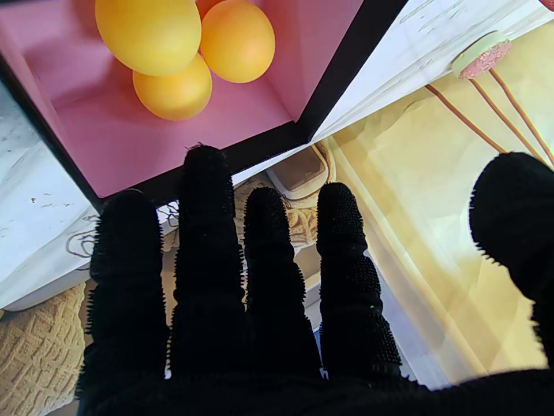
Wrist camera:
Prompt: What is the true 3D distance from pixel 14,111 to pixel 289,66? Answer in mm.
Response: 145

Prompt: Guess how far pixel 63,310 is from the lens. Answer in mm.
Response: 527

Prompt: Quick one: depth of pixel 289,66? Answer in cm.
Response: 18.4

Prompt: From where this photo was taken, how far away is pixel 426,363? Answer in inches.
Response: 19.4

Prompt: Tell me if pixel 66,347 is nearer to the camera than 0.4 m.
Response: No.

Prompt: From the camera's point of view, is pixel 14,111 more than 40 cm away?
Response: No.

